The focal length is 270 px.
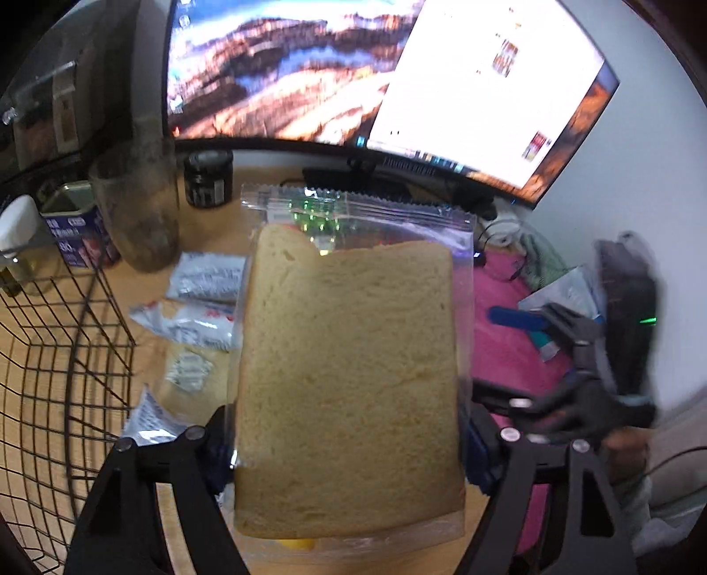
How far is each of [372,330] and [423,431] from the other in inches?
1.48

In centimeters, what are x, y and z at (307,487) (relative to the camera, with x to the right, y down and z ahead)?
(-1.3, 5.7, 6.8)

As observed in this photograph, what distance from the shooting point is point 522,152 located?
0.917 ft

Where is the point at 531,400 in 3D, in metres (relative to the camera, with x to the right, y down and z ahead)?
(0.107, 0.058, 0.126)

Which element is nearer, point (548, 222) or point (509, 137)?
point (509, 137)

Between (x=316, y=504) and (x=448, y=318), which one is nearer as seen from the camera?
(x=316, y=504)

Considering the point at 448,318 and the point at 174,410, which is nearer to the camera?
the point at 448,318

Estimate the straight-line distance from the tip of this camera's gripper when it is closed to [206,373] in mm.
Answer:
121

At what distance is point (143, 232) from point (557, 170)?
56.0 cm

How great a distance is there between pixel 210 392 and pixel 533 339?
39.5 centimetres

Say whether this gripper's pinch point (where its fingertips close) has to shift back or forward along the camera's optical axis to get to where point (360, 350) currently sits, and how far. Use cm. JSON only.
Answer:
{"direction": "back", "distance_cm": 4.5}

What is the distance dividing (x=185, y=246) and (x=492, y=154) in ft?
1.293

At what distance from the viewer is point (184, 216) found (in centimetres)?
28.3

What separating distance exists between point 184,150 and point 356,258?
23.9 cm

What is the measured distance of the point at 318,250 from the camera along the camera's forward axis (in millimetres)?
98

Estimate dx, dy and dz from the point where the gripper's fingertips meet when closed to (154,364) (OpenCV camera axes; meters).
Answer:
(-0.167, 0.019, 0.053)

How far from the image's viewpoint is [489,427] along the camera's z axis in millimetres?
75

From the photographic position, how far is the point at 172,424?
0.411ft

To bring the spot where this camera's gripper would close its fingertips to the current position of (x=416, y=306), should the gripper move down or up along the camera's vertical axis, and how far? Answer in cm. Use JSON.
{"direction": "up", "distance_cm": 3.3}

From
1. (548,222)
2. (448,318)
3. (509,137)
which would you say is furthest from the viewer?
(548,222)

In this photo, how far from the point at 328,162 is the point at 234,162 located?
0.518ft

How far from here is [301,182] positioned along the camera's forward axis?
383 mm

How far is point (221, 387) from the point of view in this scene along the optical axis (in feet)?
0.583

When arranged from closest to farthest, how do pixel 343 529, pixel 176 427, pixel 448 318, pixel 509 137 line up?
1. pixel 343 529
2. pixel 448 318
3. pixel 176 427
4. pixel 509 137

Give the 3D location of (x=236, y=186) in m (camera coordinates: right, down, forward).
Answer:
(-0.163, -0.163, 0.340)

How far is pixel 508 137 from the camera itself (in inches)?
10.19

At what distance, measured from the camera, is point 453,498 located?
0.231ft
